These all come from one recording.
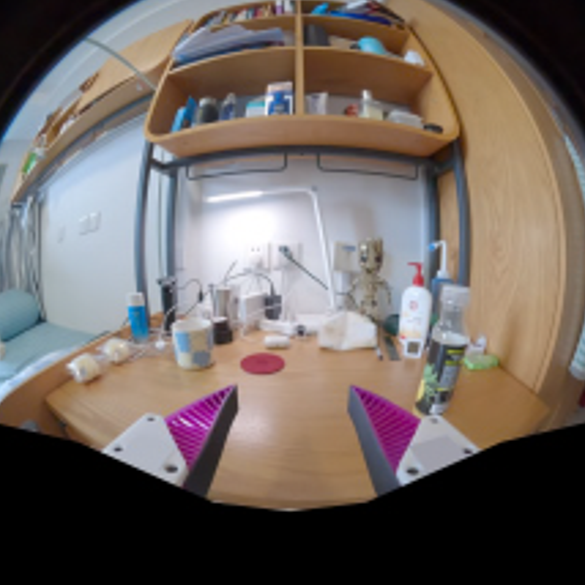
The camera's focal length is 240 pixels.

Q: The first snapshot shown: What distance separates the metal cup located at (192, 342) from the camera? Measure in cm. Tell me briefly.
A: Roughly 40.2 centimetres from the viewpoint.
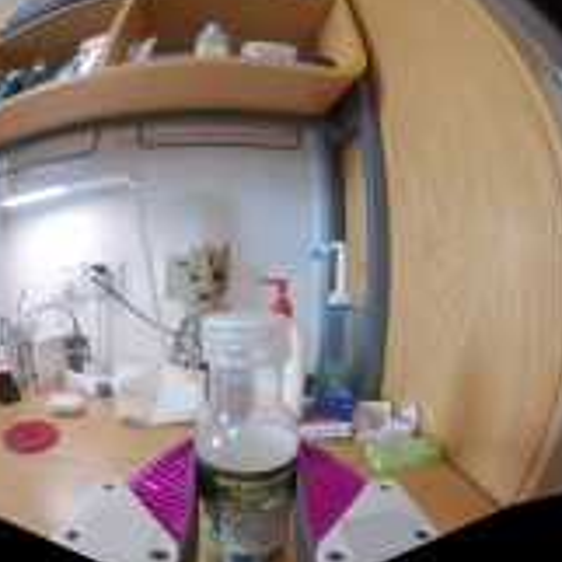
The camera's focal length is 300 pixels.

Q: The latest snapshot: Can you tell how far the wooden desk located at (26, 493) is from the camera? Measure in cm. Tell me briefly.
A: 15.3 centimetres, roughly.
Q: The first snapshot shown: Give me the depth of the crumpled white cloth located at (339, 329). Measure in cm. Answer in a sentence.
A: That's 53.0 centimetres.
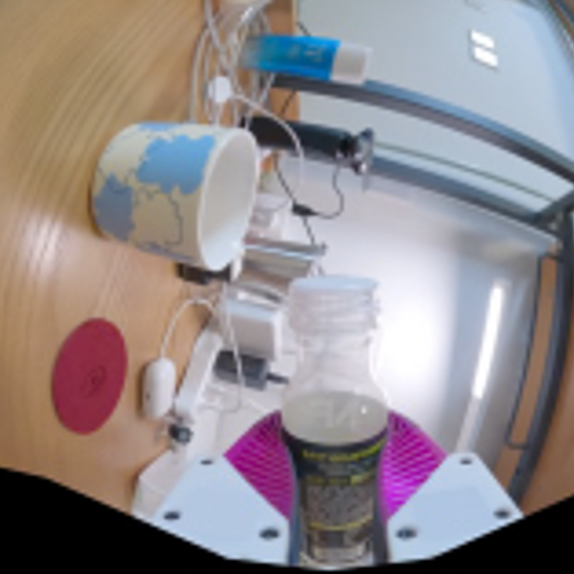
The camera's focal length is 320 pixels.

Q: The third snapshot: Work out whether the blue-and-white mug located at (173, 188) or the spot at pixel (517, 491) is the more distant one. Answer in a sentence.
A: That would be the spot at pixel (517, 491).
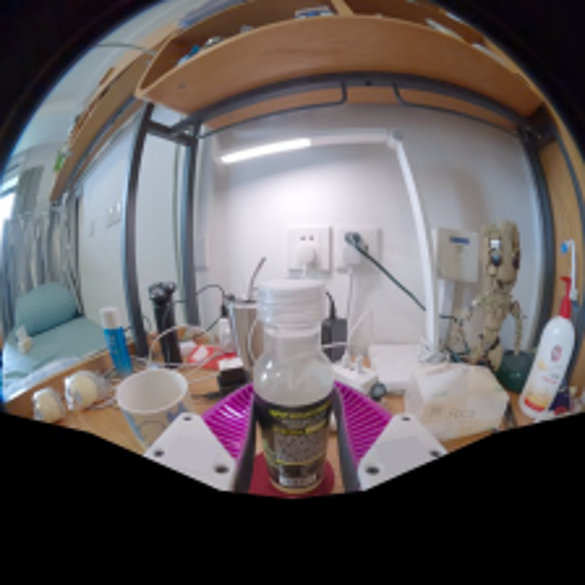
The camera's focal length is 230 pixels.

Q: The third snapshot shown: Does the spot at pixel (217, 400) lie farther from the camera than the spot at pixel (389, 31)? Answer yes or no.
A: no
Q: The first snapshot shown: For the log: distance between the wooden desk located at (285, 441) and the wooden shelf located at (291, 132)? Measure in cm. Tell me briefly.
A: 61.1 centimetres or so.
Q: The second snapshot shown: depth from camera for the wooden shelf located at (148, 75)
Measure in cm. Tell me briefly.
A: Depth: 34.6 centimetres.
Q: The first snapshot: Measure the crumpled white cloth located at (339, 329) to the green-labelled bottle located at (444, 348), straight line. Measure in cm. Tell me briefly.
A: Around 29.7 centimetres, point to point.
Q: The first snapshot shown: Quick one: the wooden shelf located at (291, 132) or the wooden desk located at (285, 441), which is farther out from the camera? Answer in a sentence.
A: The wooden shelf is more distant.
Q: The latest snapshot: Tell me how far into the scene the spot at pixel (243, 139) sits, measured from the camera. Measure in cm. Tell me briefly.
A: Roughly 44.3 centimetres from the viewpoint.
